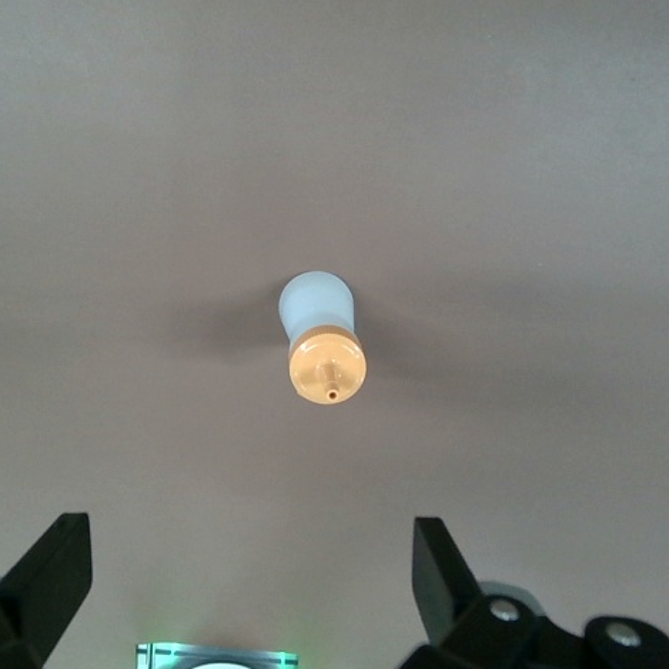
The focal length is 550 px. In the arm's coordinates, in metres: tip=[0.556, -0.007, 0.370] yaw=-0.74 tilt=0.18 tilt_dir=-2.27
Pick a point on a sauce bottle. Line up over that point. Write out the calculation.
Sauce bottle: pixel (320, 343)
Where the gripper would land: (274, 278)
Offset right in the picture: about 0.033 m
Offset up in the picture: about -0.014 m
Picture right, in the arm's axes = (cos(yaw), sin(yaw)) = (cos(-0.74), sin(-0.74)) = (0.738, -0.674)
Picture up, in the arm's axes = (-sin(yaw), cos(yaw)) = (0.674, 0.738)
Move = offset right * picture right + offset up * picture up = 0.033 * (0.738, -0.674) + (-0.014) * (0.674, 0.738) = (0.015, -0.033) m
Target = tip + move = (0.556, -0.007) + (0.015, -0.033) = (0.571, -0.040) m
Length of the move = sqrt(0.015^2 + (-0.033)^2) = 0.036 m
Lined up before the move (within 0.02 m)? 0.036 >= 0.02, so no
